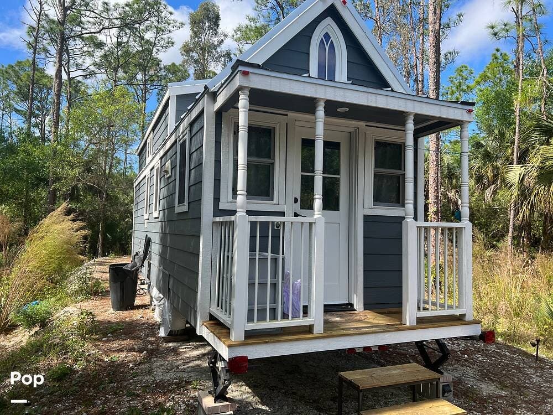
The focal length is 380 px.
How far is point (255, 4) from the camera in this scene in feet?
57.4

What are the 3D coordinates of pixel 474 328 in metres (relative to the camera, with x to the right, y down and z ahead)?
(1.96, 1.21, 3.79)

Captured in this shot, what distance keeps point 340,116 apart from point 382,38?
15.0 m

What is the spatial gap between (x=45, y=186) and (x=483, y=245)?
16.7 meters

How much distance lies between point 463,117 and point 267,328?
9.82 ft

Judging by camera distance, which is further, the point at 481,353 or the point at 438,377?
the point at 481,353

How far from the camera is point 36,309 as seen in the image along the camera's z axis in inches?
236

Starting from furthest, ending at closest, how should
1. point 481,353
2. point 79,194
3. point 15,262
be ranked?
point 79,194 > point 15,262 > point 481,353

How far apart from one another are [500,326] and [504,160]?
7.96 metres

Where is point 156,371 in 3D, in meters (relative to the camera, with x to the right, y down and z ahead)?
(-1.40, 1.90, 4.45)

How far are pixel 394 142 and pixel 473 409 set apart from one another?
9.89 ft

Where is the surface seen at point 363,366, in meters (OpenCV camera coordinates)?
(1.10, 2.01, 4.83)

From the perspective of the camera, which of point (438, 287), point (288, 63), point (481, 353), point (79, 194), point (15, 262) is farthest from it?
point (79, 194)

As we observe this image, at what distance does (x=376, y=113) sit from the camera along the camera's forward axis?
420 cm

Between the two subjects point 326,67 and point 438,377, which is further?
point 326,67

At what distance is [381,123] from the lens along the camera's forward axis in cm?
462

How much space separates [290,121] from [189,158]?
4.16ft

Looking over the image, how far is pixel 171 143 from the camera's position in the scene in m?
5.81

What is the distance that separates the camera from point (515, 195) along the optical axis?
27.0 ft

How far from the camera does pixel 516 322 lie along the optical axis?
20.6ft

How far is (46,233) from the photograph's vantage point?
26.8ft

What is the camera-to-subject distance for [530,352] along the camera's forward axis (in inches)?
216

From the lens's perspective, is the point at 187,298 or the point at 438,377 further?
the point at 187,298
